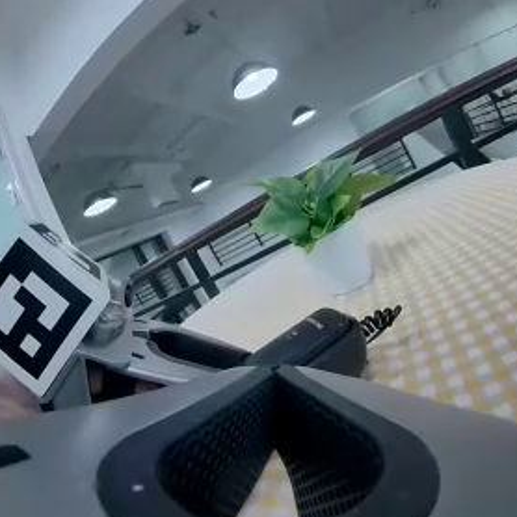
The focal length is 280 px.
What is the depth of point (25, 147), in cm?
140.6
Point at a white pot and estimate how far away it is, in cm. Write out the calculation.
Pixel: (341, 263)
Edge pixels: (312, 276), (367, 249)
Apparent size = √((367 − 312)² + (276 − 249)²) = 61 px
Actual size ≈ 8.9 cm
Distance from the camera = focal length × actual size ÷ apparent size = 280 × 8.9 ÷ 61 = 40.9 cm
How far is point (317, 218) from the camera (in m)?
0.384
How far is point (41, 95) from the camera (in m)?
1.385
